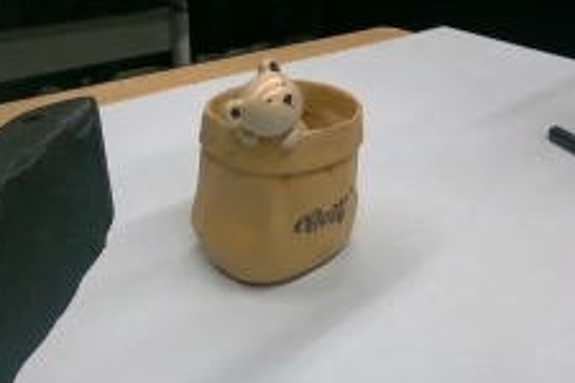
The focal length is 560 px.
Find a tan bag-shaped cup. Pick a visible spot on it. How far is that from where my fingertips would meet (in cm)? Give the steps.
Where the fingertips would meet: pixel (371, 153), depth ≈ 11.2 cm
Tan bag-shaped cup: pixel (274, 200), depth ≈ 24.7 cm
Ahead = object depth - fingertip depth = 24.7 - 11.2 = 13.5 cm
Right of the fingertips ≈ -3.1 cm
Down from the fingertips ≈ 2.3 cm
Total distance = √(ahead² + right² + down²) = √(13.5² + (-3.1)² + 2.3²) = 14.0 cm
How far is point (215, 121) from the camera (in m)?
0.245
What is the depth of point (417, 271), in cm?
28.3
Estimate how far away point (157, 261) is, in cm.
28.0
